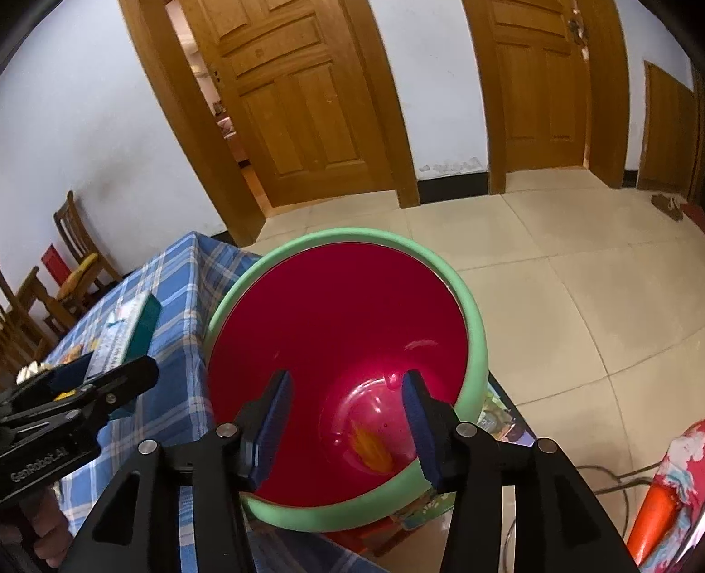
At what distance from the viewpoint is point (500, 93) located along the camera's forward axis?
0.842 meters

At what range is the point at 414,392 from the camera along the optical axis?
9.9cm

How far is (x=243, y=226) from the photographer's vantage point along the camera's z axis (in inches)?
54.47

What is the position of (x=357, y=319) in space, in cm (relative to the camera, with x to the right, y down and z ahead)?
(0.6, 4.0, 33.9)

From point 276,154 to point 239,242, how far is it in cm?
54.0

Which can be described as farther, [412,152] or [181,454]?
[412,152]

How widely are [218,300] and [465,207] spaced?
1.143m

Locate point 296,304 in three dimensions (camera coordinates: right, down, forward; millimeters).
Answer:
(-62, 20, 307)

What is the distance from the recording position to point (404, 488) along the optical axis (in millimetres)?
106

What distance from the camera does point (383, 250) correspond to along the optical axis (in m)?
0.247

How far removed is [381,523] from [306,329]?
0.919 ft

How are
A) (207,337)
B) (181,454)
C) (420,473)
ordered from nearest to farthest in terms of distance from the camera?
(181,454) → (420,473) → (207,337)

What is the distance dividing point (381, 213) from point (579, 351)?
3.354 ft

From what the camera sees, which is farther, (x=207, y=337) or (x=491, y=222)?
(x=491, y=222)

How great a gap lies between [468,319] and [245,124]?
1.608 metres

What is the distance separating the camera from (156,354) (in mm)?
201

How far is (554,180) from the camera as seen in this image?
1182 millimetres

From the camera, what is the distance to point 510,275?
846 mm

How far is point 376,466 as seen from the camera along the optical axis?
309mm

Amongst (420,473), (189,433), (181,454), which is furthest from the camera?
(189,433)

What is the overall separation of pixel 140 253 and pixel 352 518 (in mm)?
1983

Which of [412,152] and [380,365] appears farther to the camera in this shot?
[412,152]

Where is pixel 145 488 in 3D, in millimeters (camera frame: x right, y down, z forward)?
(-53, 50, 41)
